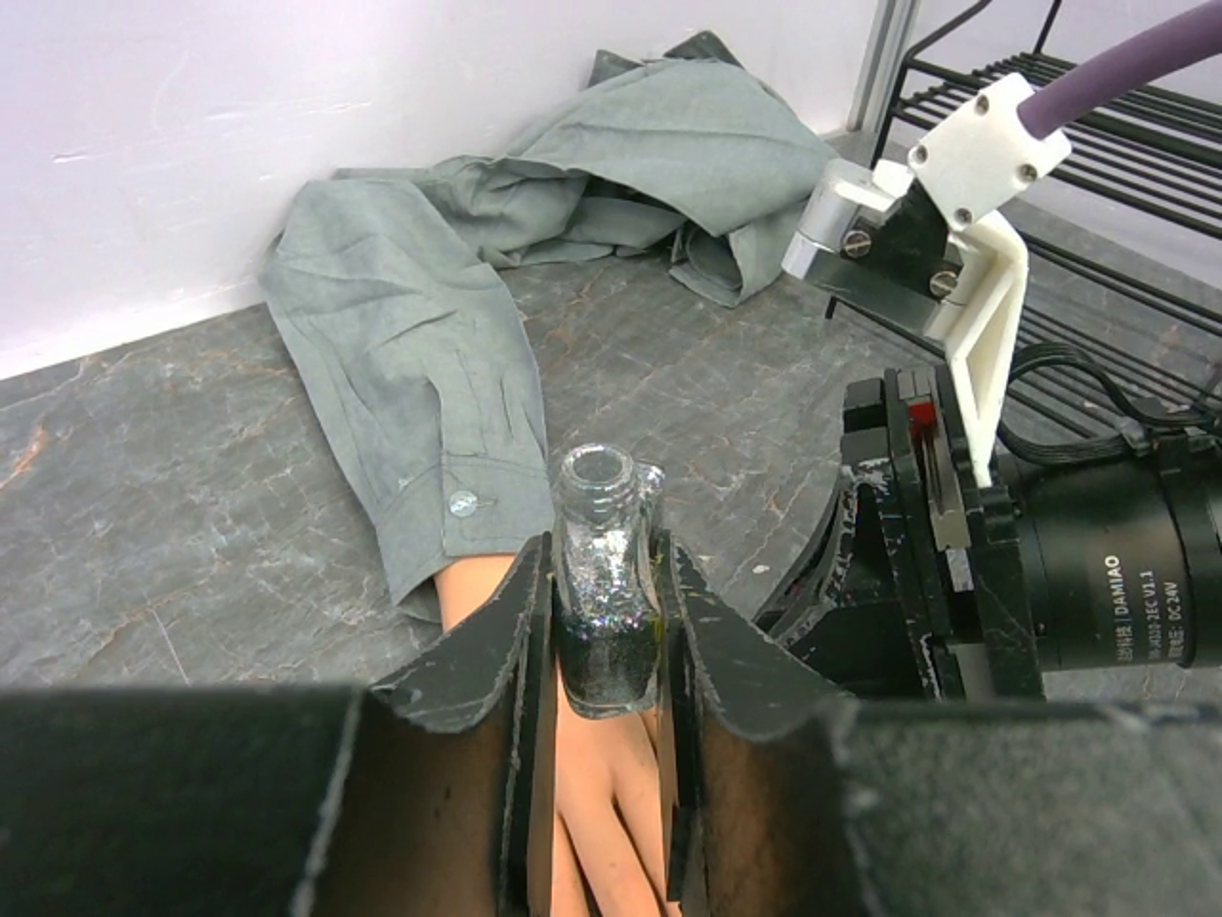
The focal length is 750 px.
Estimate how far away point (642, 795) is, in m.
0.259
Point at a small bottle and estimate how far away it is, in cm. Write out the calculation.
Pixel: (608, 644)
Edges: (608, 446), (608, 717)
Span in the image = 717 − 446 = 271 px
Real span ≈ 4.5 cm
Depth = focal length × real span ÷ span in the image = 750 × 4.5 ÷ 271 = 12.5 cm
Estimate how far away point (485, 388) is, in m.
0.379
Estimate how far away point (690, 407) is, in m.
0.444
